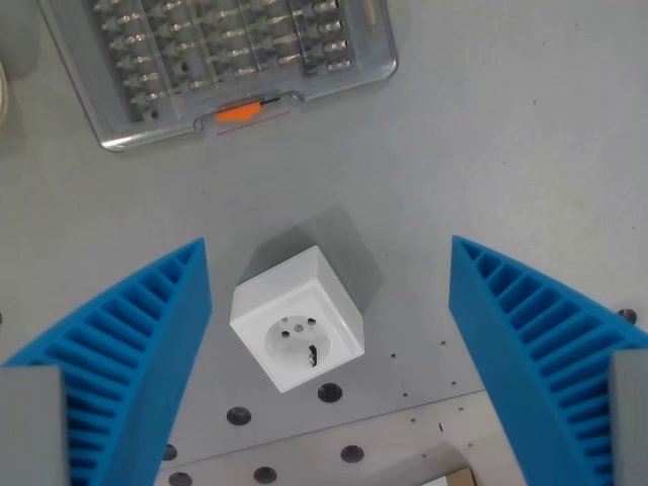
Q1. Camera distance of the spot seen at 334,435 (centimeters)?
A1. 46

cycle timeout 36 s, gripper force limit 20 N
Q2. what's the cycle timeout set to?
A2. The cycle timeout is set to 36 s.

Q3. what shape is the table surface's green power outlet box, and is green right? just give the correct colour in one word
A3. White

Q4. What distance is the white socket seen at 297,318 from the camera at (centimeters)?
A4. 37

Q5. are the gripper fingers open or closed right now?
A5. open

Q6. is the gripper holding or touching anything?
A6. No, there's nothing between the fingers and they aren't touching anything.

